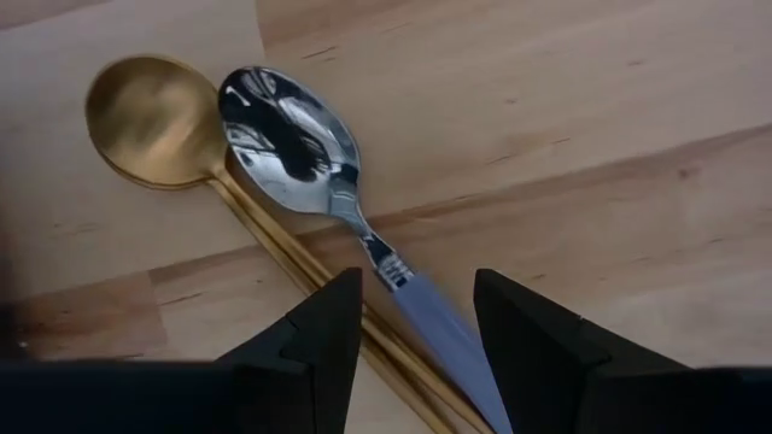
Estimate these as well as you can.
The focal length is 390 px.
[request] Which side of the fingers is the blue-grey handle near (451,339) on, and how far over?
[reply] 1.1 cm right
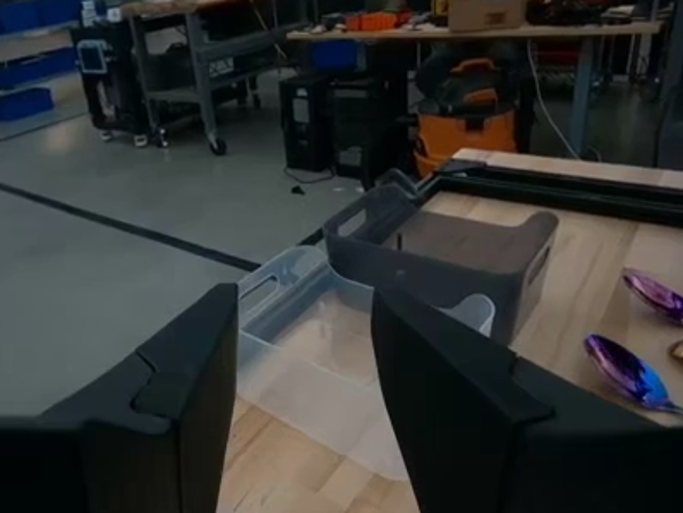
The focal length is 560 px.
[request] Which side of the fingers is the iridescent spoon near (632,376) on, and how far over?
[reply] 26.3 cm right
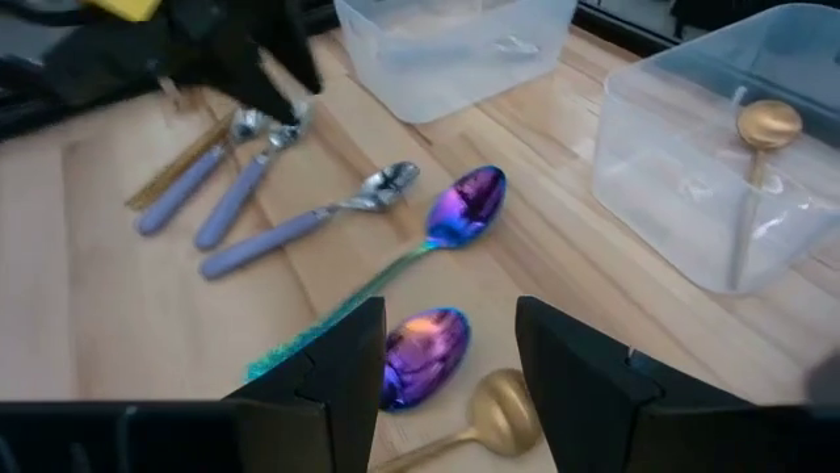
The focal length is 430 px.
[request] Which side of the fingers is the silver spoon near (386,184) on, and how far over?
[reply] 3.3 cm left
